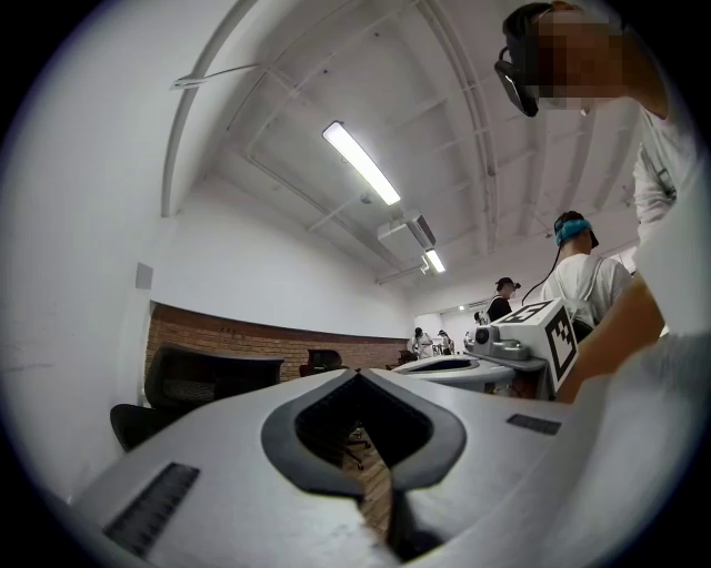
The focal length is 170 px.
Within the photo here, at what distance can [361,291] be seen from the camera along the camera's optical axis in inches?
145.31

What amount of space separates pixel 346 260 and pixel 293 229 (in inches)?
51.01

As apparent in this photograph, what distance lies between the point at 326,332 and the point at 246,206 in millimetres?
2269

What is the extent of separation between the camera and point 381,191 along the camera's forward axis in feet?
6.362

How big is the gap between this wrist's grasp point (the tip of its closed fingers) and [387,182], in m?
2.179

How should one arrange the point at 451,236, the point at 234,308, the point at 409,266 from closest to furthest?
the point at 234,308 < the point at 451,236 < the point at 409,266

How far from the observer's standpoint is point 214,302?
1500 millimetres

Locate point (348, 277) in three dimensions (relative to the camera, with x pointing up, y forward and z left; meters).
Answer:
(0.152, 3.461, 0.190)

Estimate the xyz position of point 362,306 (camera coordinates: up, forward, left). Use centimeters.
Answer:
(-47.0, 359.3, -11.5)

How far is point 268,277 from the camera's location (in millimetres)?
2094

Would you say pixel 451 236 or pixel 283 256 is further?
pixel 451 236

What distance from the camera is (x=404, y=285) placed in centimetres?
533.7

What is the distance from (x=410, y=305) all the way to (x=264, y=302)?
442.7 cm

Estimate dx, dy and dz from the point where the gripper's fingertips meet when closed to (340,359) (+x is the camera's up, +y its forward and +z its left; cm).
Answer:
(-68.9, 145.5, 17.5)

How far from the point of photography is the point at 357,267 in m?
3.785

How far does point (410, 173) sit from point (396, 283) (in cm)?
341.1

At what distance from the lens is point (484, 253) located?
388.9 cm

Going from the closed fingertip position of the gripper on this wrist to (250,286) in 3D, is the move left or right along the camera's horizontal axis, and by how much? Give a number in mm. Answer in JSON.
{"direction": "left", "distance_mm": 1336}

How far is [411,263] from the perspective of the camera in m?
4.111

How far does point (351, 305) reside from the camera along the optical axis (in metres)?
3.312

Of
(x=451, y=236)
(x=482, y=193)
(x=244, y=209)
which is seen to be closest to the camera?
(x=244, y=209)

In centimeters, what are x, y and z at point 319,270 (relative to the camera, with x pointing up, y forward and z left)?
(26.4, 287.0, 66.4)

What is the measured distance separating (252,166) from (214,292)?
5.469 ft

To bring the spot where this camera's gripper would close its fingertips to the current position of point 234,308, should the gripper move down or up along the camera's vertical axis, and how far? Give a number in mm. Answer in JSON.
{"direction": "down", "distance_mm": 222}

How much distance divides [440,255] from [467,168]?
8.066 feet

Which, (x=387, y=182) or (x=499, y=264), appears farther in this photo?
(x=499, y=264)
